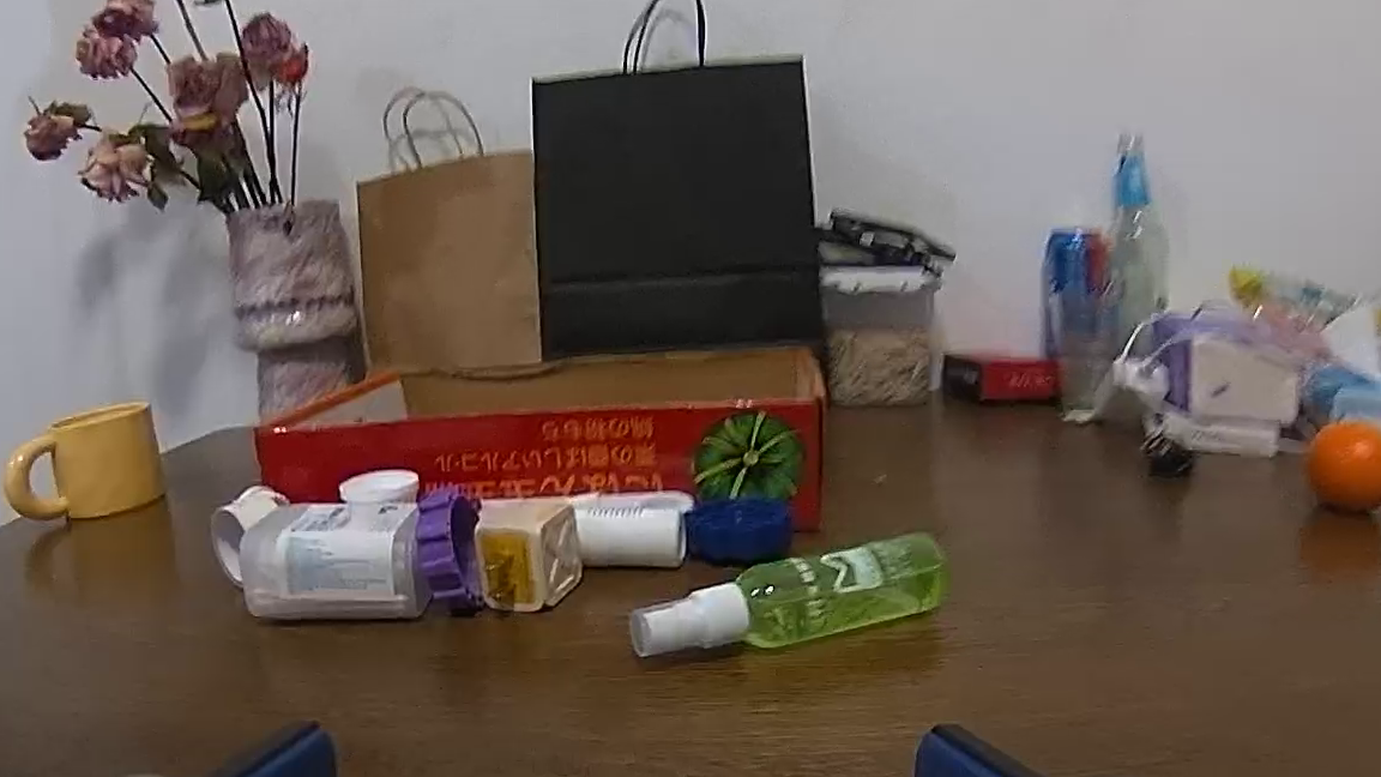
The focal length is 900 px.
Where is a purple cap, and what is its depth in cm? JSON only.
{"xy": [444, 528], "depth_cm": 37.7}
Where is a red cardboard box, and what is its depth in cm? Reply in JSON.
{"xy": [723, 426], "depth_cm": 45.9}
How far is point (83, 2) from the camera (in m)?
0.871
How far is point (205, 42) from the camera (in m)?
0.875
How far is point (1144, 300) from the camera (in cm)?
76.5
